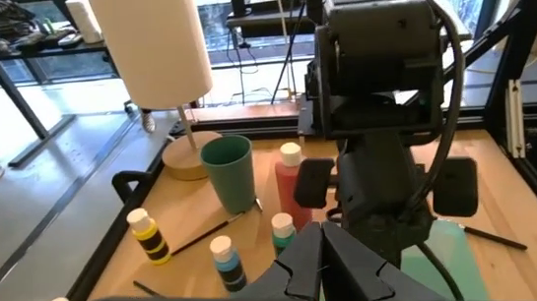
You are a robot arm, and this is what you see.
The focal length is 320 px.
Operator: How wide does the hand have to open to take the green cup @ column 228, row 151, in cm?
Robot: 6.9
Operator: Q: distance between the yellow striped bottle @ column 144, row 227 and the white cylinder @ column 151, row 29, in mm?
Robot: 295
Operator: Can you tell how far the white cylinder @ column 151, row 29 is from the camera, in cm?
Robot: 47.3
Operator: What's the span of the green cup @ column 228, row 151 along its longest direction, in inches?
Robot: 5.3
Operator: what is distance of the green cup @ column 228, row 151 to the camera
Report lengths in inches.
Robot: 21.6
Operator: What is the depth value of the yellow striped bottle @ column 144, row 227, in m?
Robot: 0.456
